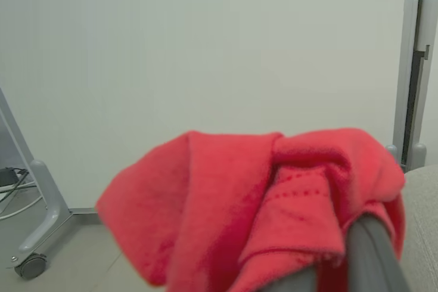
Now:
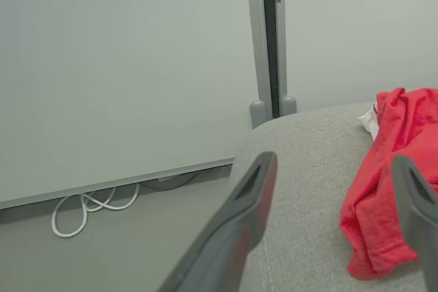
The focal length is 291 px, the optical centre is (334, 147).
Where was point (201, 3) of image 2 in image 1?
[360, 60]
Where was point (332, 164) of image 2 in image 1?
out of view
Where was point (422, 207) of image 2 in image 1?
moved
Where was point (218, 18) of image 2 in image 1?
[372, 72]
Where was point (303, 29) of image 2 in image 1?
out of view
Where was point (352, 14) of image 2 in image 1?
out of view
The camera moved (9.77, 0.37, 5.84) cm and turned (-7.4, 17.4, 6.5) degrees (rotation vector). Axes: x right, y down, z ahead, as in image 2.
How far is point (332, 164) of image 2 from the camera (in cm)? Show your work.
Same point in image 1: out of view, so can't triangulate
Depth by eye: about 34.5 cm
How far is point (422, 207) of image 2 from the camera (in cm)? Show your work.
Same point in image 1: it moved, so can't triangulate
Depth by eye: about 7.9 cm
